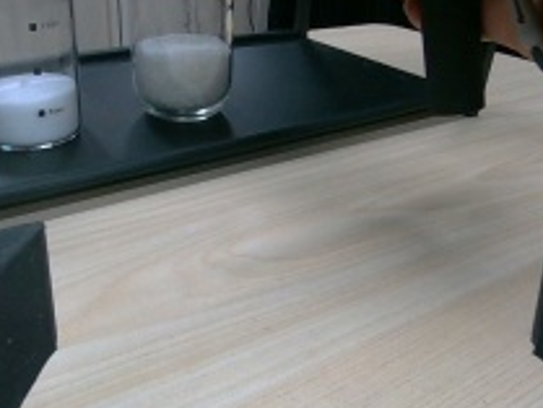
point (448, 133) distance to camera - 14.6 in
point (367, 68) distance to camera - 18.1 in
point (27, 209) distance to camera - 10.0 in
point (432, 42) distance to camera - 9.5 in
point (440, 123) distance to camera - 15.2 in
